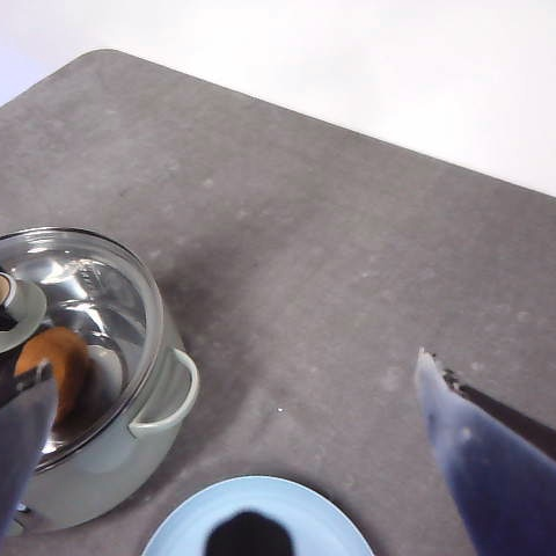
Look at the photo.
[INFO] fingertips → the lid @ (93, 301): 417 mm
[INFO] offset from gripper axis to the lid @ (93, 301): 147 mm to the left; 141 mm down
